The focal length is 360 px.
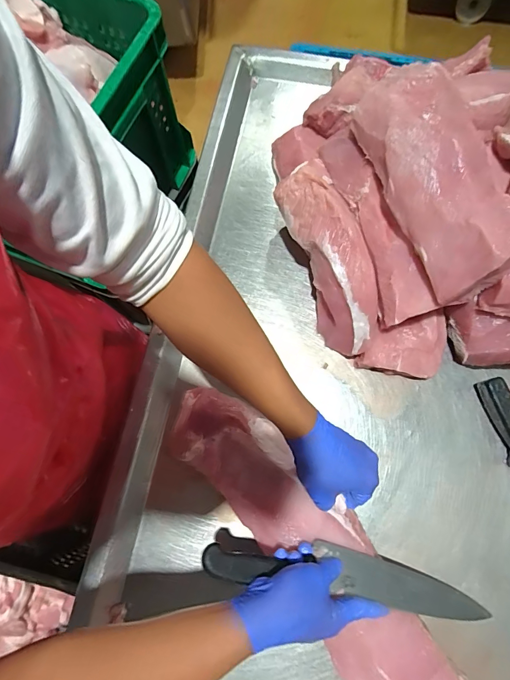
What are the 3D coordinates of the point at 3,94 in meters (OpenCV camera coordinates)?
(-0.124, -0.121, 0.188)

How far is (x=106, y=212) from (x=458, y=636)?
1.967 ft

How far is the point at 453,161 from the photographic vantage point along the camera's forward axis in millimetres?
413

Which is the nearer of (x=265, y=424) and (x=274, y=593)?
(x=274, y=593)

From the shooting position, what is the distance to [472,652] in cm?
42.2

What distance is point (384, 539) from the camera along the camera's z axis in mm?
470

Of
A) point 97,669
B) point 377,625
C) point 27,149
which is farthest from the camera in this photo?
point 377,625

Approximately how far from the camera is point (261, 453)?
455 millimetres

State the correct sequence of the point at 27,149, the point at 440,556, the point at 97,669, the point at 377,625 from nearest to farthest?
1. the point at 27,149
2. the point at 97,669
3. the point at 377,625
4. the point at 440,556

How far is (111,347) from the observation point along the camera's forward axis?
0.551 meters

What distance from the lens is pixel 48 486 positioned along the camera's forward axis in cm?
38.5

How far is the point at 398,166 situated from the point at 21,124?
0.396m

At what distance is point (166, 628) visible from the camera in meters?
0.305

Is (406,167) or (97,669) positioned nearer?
(97,669)

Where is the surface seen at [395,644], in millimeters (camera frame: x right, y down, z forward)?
(162, 352, 396)

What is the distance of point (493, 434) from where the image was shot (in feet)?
1.624

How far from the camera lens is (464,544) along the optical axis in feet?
1.498

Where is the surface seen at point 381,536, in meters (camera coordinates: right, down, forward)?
(0.173, 0.268, 0.472)

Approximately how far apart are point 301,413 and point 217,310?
131mm

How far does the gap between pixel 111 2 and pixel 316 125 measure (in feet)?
1.097

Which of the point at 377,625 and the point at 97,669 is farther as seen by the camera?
the point at 377,625

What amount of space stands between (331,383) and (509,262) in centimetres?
26.5

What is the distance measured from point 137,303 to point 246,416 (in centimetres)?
20.9
